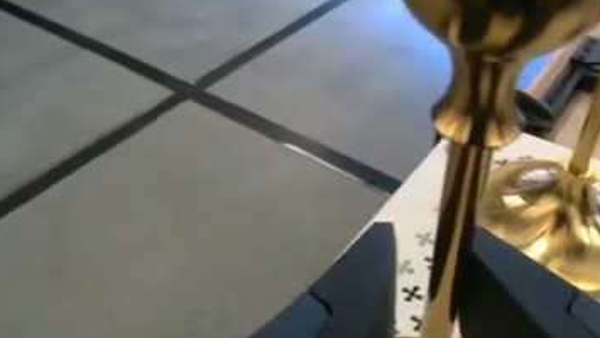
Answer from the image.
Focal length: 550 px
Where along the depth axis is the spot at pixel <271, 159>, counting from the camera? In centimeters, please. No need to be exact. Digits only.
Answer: 176
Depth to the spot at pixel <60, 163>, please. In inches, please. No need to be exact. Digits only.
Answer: 71
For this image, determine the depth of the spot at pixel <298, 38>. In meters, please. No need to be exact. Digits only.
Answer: 2.32
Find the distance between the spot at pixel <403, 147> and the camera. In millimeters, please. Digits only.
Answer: 1755
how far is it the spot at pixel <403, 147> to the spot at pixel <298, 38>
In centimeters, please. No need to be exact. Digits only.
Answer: 81
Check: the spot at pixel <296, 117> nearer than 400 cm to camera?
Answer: Yes.
